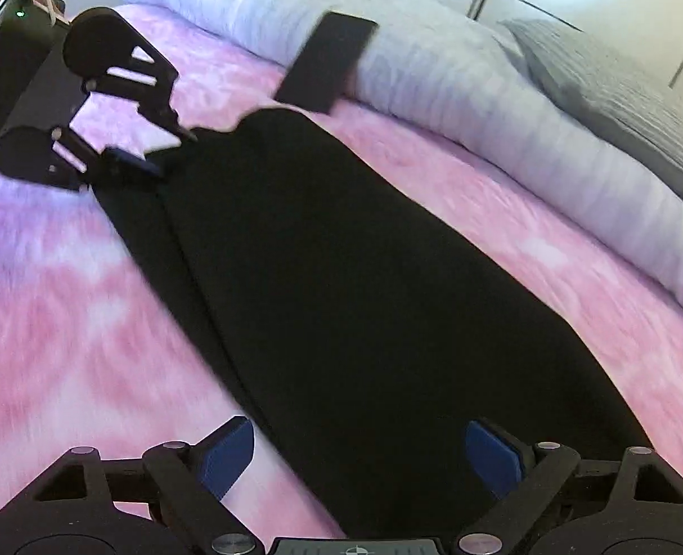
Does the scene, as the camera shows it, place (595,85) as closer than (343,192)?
No

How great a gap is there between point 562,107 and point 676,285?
26.9 cm

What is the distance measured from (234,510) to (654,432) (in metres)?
0.33

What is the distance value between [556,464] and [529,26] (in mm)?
797

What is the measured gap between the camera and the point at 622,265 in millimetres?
433

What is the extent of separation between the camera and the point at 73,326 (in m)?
0.20

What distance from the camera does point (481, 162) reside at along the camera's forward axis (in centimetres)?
48.9

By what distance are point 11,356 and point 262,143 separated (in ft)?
0.85

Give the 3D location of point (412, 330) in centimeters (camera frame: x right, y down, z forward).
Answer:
(4.4, 3.2, 25.5)

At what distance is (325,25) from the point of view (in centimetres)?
49.8

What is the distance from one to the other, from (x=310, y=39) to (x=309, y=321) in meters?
0.43

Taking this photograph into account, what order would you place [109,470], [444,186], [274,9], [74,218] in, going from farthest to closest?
1. [274,9]
2. [444,186]
3. [74,218]
4. [109,470]

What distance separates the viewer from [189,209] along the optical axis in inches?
11.15

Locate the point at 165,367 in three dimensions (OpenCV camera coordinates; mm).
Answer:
(-91, 45, 201)

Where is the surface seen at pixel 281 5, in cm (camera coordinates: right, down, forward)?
(-9.1, -41.6, 53.9)

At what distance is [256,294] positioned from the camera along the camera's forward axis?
24.5 cm

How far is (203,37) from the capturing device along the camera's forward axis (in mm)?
576

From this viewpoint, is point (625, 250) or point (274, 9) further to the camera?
point (274, 9)

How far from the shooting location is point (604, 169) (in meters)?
0.42

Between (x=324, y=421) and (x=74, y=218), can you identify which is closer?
(x=324, y=421)

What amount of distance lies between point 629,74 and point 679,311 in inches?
14.03

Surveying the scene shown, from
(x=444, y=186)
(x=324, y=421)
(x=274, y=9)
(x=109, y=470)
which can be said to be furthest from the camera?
(x=274, y=9)

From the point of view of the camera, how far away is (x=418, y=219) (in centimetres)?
32.3
